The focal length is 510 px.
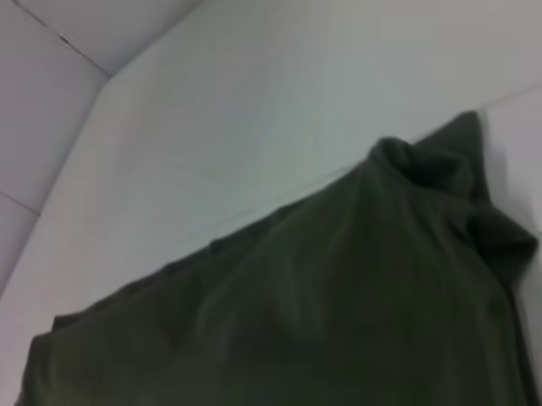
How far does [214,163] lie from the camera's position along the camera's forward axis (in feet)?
1.873

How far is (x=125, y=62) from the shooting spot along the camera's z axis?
1130 millimetres

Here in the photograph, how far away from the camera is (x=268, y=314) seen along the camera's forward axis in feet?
1.202

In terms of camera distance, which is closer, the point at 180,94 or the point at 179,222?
the point at 179,222

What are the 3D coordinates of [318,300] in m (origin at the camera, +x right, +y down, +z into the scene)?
(0.027, 0.061, 0.324)

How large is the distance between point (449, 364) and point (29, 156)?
3.089 ft

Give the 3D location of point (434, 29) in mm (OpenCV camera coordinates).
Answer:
(130, -144, 424)

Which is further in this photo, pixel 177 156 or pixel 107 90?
pixel 107 90

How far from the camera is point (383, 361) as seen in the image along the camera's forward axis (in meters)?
0.273

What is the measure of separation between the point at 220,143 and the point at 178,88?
0.842ft

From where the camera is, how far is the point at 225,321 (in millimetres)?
403

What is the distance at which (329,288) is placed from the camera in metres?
0.317

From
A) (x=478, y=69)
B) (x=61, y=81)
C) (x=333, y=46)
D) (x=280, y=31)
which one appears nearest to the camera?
(x=478, y=69)

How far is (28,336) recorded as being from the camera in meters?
0.677

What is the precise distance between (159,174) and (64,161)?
0.469m

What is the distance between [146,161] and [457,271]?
1.795 ft

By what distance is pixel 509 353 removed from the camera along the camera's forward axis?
0.744 feet

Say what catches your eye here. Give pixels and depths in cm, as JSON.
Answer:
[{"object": "shirt", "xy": [339, 322], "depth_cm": 30.4}]
